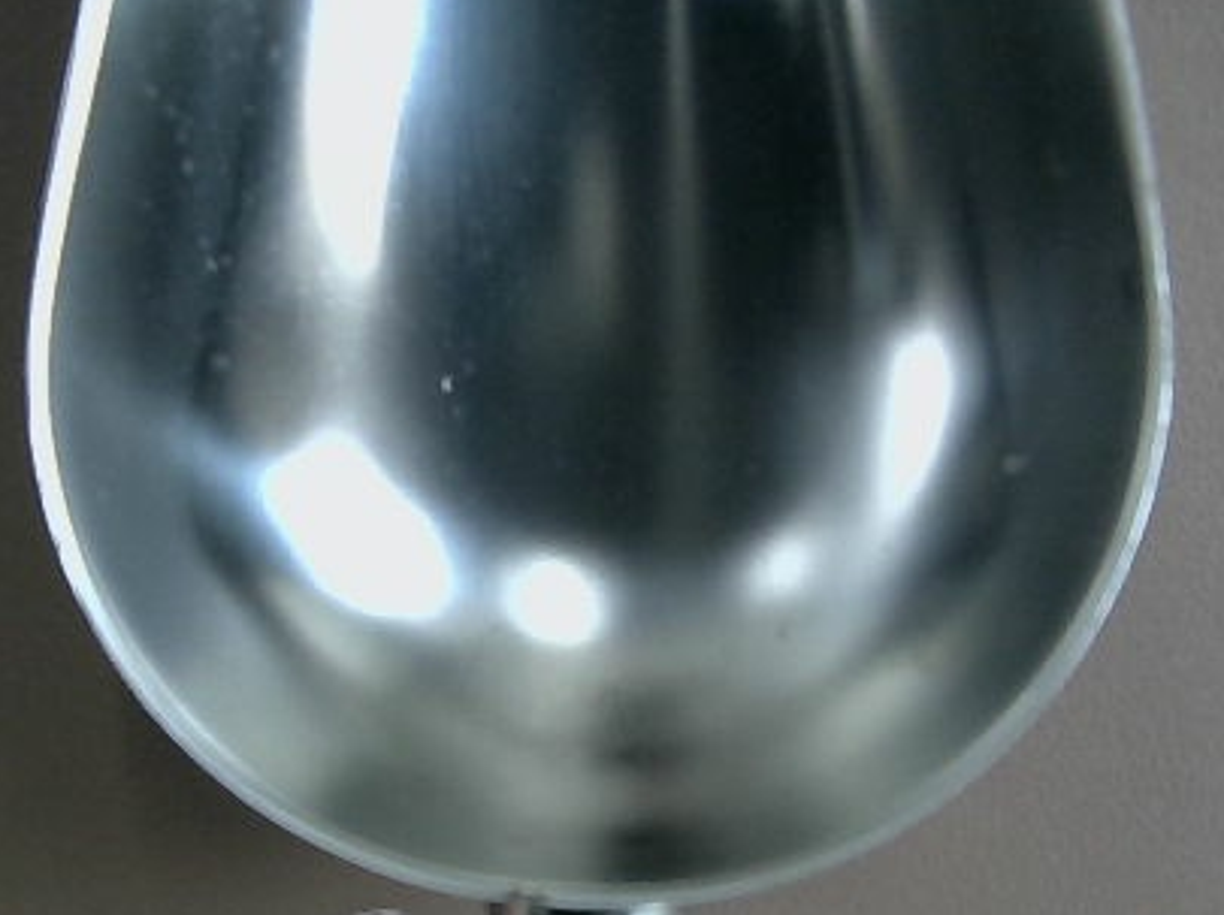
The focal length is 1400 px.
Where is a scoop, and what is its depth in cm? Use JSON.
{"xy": [599, 312], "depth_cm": 14.7}
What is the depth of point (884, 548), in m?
0.141
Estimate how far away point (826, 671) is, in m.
0.139
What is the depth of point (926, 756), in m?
0.131
